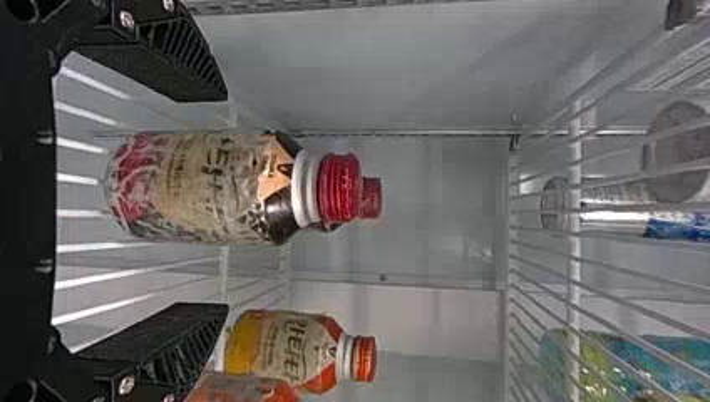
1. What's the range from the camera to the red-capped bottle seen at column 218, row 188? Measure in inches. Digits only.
7
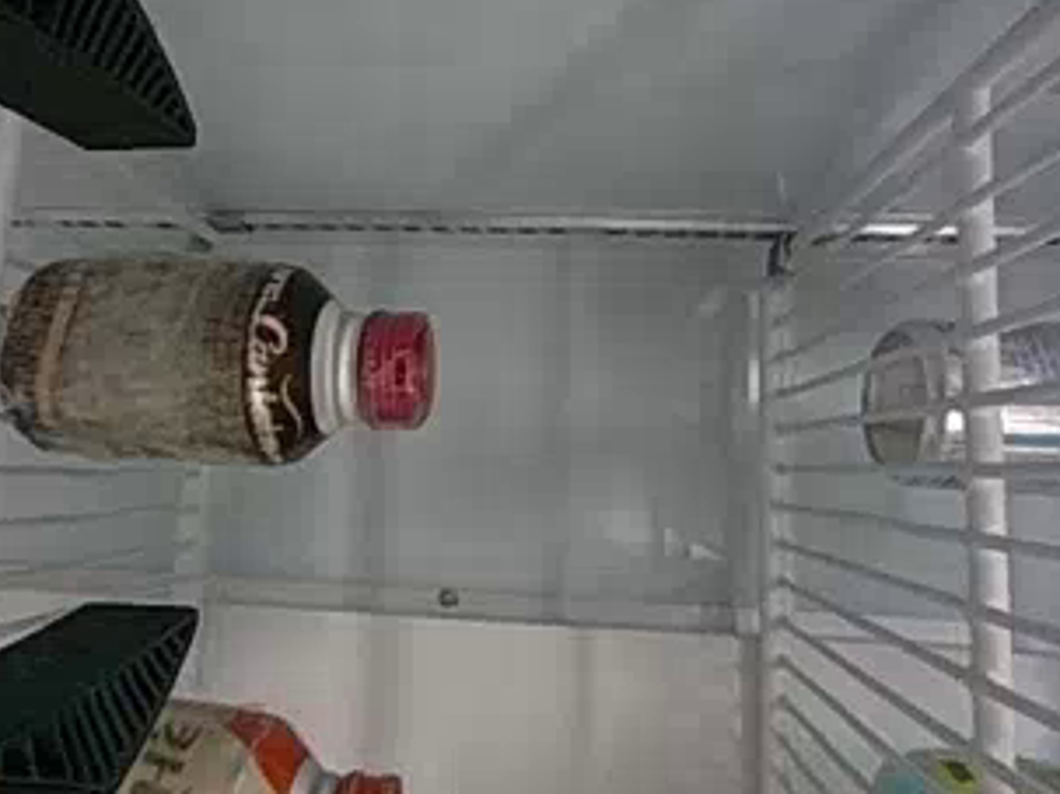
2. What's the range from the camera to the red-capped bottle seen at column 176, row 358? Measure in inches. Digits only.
9
